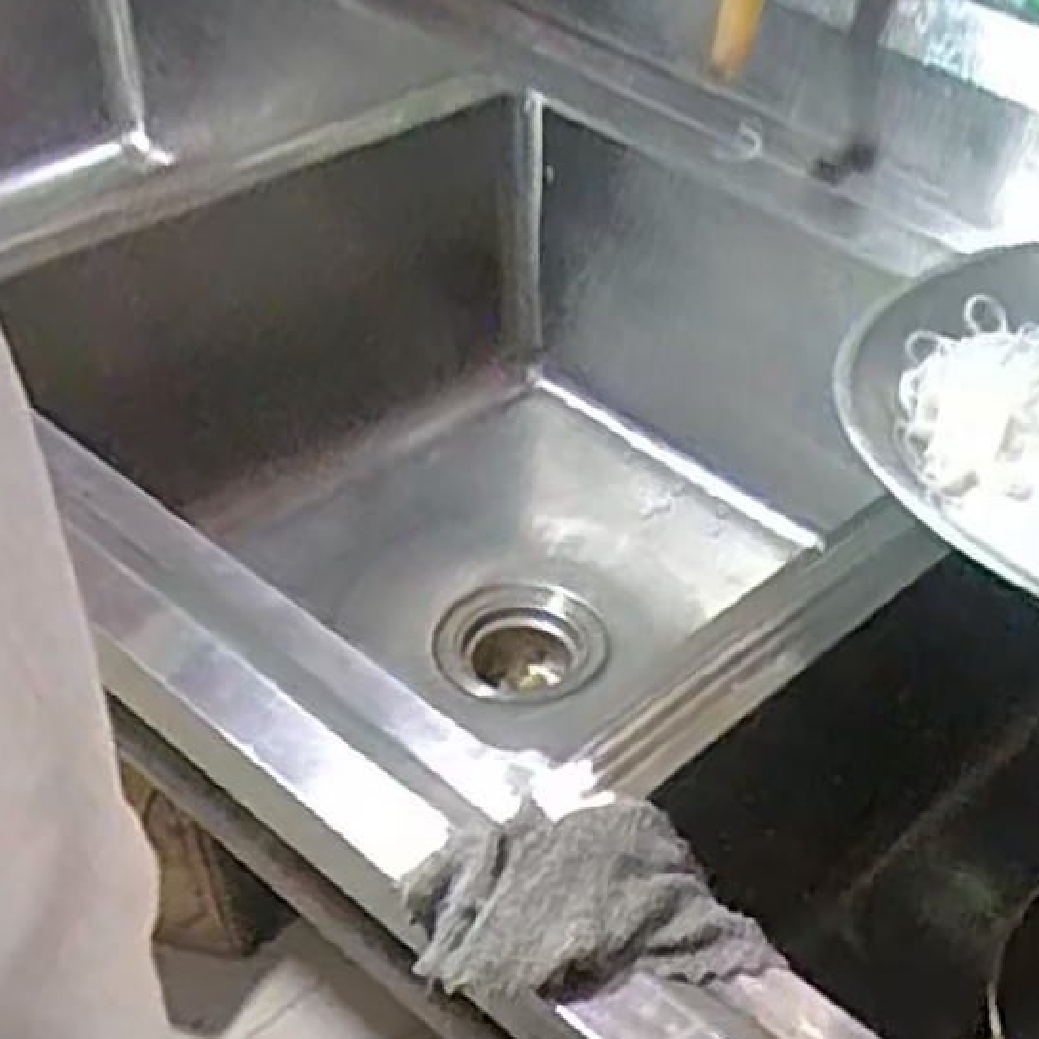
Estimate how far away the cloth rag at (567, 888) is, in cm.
55.2
